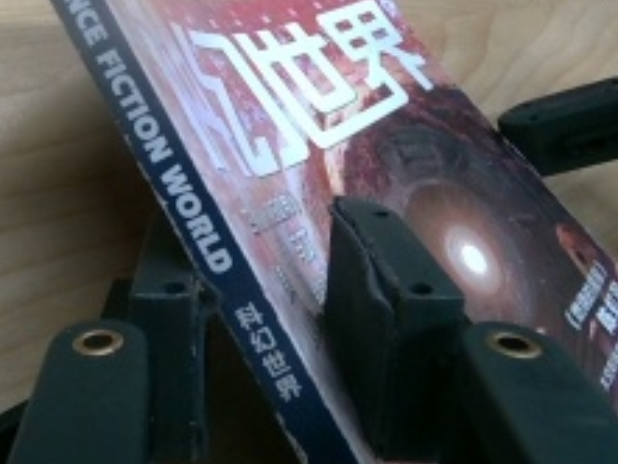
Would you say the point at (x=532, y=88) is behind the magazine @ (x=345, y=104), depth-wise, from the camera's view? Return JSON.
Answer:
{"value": true}
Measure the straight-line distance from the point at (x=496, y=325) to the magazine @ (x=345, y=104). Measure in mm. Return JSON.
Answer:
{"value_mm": 119}
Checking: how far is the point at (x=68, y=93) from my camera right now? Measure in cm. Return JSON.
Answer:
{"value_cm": 13.3}
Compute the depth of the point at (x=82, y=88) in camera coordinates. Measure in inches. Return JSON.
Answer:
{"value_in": 5.3}
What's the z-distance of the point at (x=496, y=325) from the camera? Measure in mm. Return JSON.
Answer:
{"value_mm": 77}
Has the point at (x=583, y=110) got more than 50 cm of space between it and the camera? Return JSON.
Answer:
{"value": false}
